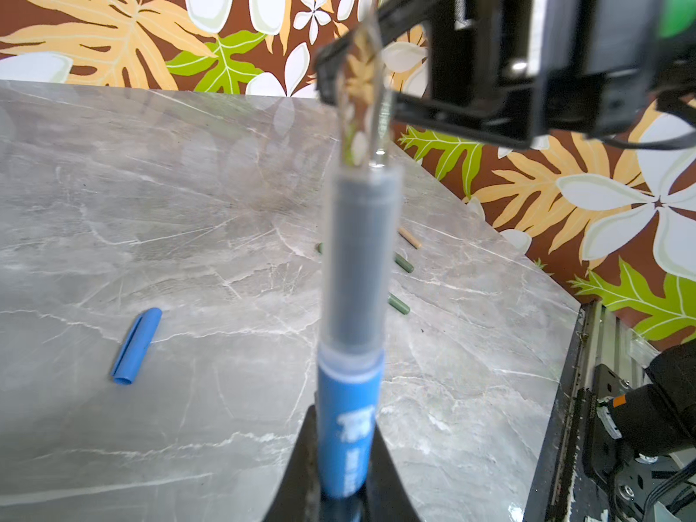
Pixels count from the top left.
<question>I want to know how far pixel (459, 201) is from pixel (670, 498). Answer in cm. No need to be exact. Format: JSON</question>
<answer>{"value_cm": 51}</answer>
<question>Guess how far pixel (165, 71) is from the lens. Answer in cm. No need to be exact. Format: JSON</question>
<answer>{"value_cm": 47}</answer>
<question>Please report the distance between the lens and pixel (32, 281). Answer in cm. No need to be exact. Format: JSON</question>
<answer>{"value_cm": 23}</answer>
<question>Judge whether pixel (459, 201) lies more than 40 cm away from the camera. Format: JSON</question>
<answer>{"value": true}</answer>
<question>When you look at this photo, can you tell me which of the two, pixel (246, 207) or pixel (169, 265), is positioned farther away from the camera that took it? Format: JSON</question>
<answer>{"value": "pixel (246, 207)"}</answer>
<question>Tell me how far into the scene pixel (670, 498) sits, measured from the camera. Answer in cm. No need to be exact. Format: JSON</question>
<answer>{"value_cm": 35}</answer>
<question>Is the gap between the camera and pixel (24, 211) smaller than 10 cm? Format: JSON</question>
<answer>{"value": false}</answer>
